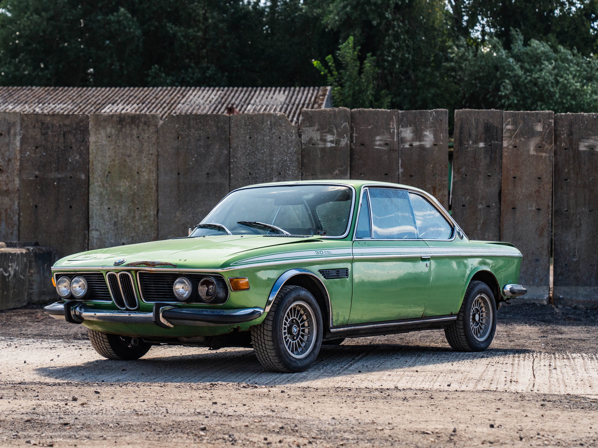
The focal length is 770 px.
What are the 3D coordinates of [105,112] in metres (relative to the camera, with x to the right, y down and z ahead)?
(-5.55, -3.21, 22.14)

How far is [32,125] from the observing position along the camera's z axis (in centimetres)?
1136

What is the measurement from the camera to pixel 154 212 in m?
11.2

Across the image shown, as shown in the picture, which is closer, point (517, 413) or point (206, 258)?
point (517, 413)

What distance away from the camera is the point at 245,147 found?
11.1 meters

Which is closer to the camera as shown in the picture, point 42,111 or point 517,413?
point 517,413

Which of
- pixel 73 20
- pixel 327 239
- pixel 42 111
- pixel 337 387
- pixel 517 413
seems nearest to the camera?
pixel 517 413

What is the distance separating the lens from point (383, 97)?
30209 millimetres

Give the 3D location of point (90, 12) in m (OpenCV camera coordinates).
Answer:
(-10.53, -10.67, 38.85)

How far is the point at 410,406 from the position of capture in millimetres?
4584

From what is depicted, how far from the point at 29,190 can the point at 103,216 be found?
45.8 inches

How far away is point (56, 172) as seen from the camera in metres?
11.3

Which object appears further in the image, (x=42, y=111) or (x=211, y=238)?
(x=42, y=111)

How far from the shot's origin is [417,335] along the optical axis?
8972 mm

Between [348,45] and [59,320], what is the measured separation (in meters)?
21.2

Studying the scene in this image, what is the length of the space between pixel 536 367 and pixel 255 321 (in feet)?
7.99

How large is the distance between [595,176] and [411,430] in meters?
7.79

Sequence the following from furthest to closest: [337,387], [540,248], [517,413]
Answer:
1. [540,248]
2. [337,387]
3. [517,413]

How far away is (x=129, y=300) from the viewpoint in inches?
228

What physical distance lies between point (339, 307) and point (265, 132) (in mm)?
5349

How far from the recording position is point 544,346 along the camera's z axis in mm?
7727

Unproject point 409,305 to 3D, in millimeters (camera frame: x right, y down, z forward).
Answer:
(977, 720, 6802)

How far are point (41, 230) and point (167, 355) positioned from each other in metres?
4.96
